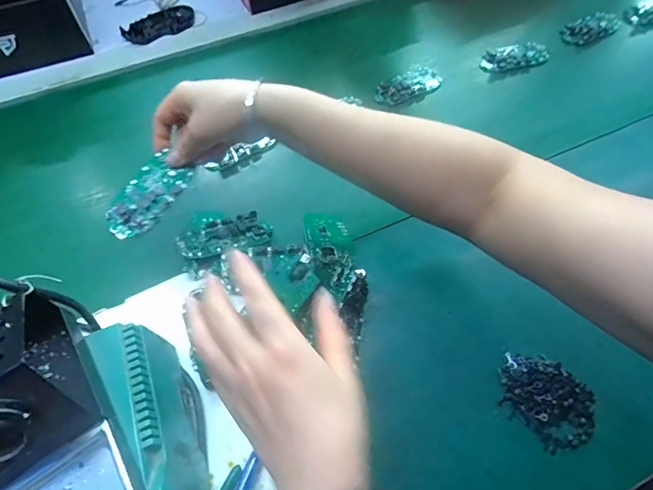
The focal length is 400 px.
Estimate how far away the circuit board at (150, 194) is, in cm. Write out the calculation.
Edges: (181, 167), (119, 239)
Actual size ≈ 8.9 cm
Size in the image = √((181 - 119)² + (239 - 167)²) = 95 px
Depth = focal length × actual size / size in the image = 400 × 8.9 / 95 = 37.5 cm
